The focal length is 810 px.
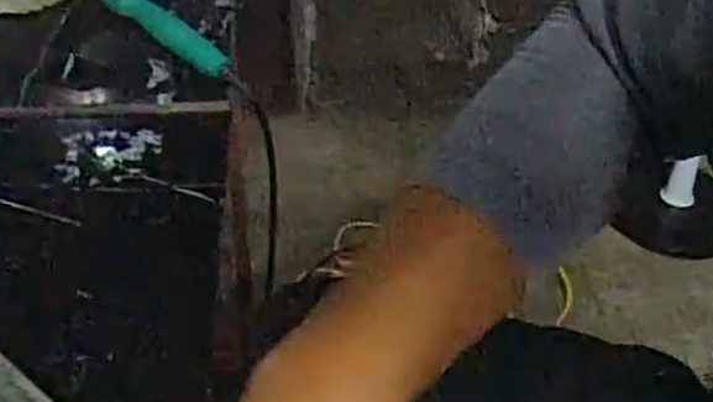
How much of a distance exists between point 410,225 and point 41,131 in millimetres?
378

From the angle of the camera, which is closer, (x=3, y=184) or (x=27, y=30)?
(x=3, y=184)

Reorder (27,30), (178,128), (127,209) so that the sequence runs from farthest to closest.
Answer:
(27,30), (178,128), (127,209)

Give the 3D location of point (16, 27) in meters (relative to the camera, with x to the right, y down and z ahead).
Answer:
(-0.315, -0.163, 0.769)

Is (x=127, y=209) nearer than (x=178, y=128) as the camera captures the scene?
Yes

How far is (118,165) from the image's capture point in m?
0.584

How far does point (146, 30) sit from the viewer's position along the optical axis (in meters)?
0.676

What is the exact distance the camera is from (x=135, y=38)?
67.5cm

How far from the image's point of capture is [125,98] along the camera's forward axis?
64.3cm

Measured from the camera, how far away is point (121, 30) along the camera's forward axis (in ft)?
2.215

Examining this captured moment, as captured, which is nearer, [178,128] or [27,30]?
[178,128]

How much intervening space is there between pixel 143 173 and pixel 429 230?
299 millimetres

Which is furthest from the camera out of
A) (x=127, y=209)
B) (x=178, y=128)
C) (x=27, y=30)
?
(x=27, y=30)

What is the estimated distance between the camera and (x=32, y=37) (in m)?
0.764

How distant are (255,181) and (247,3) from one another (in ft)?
1.151

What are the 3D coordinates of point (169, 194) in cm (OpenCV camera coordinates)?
(-12.5, -0.6, 56.1)

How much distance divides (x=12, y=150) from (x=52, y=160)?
2.9 cm

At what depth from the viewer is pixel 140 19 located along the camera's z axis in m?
0.678

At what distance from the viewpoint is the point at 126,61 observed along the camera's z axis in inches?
26.66

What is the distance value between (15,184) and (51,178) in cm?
2.2

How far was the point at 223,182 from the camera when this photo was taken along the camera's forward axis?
566 millimetres

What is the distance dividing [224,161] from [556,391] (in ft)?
0.911

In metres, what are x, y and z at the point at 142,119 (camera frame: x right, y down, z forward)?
(-0.160, -0.063, 0.622)
